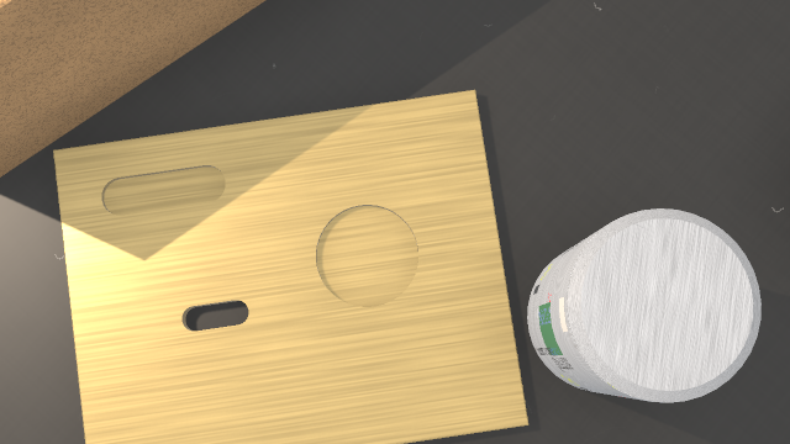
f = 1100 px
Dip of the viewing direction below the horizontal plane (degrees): 83
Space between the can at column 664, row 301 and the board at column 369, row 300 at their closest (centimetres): 0.7
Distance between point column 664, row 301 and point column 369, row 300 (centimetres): 15.6
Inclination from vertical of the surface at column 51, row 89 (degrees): 0
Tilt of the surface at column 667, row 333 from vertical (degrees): 90
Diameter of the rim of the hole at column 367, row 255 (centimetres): 4.6
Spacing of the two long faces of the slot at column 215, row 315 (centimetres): 1.1
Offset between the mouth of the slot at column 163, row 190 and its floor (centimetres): 0.4
